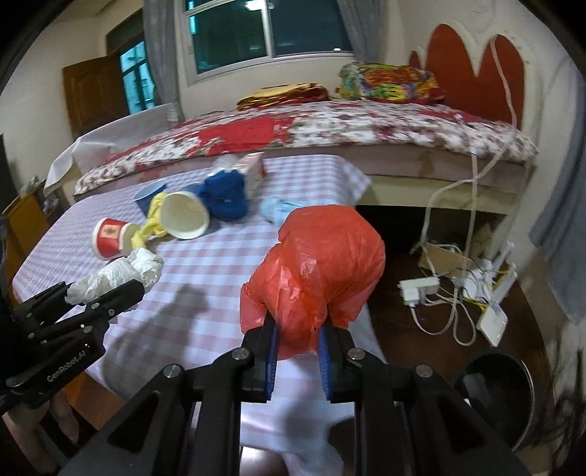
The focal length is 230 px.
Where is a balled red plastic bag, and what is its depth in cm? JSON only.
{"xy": [318, 263], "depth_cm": 9.8}
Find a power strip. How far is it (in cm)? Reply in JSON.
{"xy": [421, 289], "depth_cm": 62.6}
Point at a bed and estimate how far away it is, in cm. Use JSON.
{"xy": [330, 128], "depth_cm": 48.6}
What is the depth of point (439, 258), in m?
0.667
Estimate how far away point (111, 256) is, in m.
0.265
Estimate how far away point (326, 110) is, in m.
0.597
